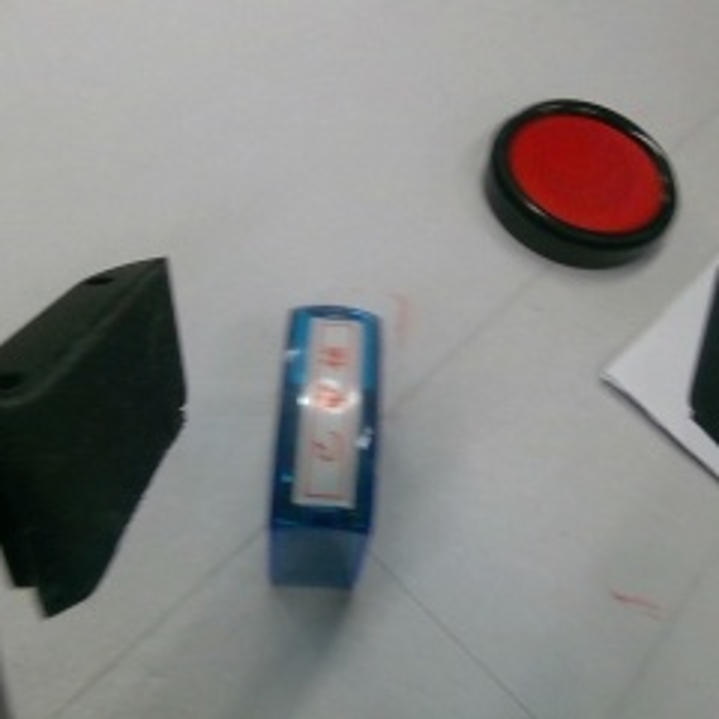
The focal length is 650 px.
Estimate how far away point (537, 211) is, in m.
0.21
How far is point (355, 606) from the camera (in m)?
0.16
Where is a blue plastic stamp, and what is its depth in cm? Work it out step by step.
Position in the image: (328, 435)
Edges: (276, 442), (374, 450)
Apparent size = sqrt((374 - 276)^2 + (450 - 442)^2) = 98 px
Real size: about 1.9 cm
Depth = focal length * real size / apparent size = 650 * 1.9 / 98 = 12.6 cm
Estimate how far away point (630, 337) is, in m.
0.21
